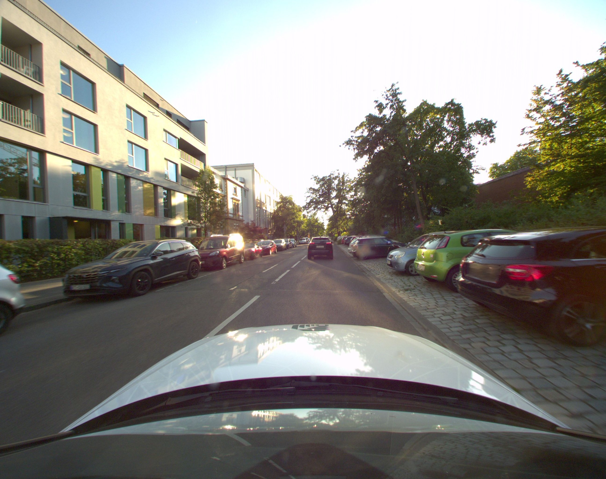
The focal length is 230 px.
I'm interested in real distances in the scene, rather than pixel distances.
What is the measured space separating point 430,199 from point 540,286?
57.9ft

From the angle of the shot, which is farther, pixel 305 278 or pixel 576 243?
pixel 305 278

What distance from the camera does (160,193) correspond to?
71.5ft

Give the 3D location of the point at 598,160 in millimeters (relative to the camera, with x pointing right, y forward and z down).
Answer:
(16613, 12952, -4389)

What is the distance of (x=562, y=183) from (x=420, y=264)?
16246 millimetres

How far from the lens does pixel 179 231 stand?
79.8 feet

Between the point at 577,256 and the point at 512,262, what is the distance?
0.65 m

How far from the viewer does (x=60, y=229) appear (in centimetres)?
1296

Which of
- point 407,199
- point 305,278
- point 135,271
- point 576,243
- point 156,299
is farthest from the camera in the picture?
point 407,199

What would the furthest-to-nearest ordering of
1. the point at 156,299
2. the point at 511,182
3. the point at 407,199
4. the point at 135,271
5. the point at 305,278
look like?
the point at 511,182, the point at 407,199, the point at 305,278, the point at 135,271, the point at 156,299

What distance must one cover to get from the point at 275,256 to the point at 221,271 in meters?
8.14

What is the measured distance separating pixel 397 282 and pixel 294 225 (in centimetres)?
5128

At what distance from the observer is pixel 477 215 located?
36.6ft

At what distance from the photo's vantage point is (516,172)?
29.4 m

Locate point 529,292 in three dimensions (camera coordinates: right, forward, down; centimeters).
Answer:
(291, 297, 70)

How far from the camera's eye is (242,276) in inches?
359

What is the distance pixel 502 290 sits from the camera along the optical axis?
3.21 m

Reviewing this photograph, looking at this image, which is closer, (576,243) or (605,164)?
(576,243)

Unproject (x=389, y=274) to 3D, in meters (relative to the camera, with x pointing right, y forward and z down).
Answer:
(3.17, 8.71, 1.36)

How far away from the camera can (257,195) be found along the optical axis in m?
51.9

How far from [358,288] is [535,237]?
410 cm

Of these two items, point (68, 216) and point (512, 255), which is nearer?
point (512, 255)

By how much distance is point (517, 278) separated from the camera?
3217mm
